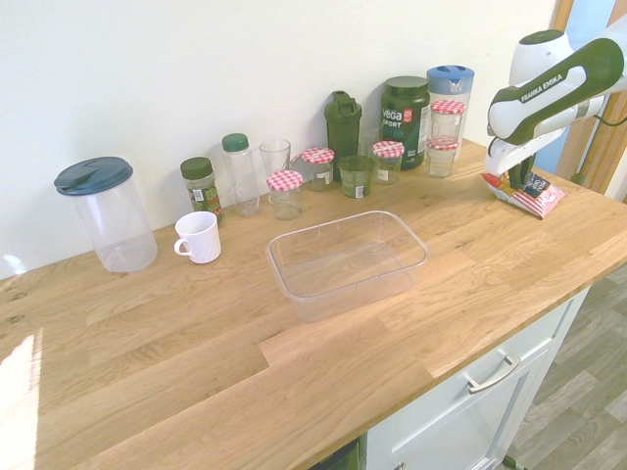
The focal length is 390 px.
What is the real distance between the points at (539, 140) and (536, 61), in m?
0.200
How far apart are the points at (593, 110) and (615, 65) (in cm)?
20.1
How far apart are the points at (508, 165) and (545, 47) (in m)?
0.237
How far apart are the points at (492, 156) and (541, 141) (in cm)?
12.3
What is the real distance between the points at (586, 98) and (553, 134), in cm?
35.5
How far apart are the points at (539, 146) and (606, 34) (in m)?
0.387
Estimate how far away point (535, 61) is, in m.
0.665
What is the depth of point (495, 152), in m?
0.782
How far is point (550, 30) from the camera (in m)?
0.666
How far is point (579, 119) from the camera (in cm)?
64.3
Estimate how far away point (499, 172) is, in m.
0.810
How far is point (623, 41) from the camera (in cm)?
44.7
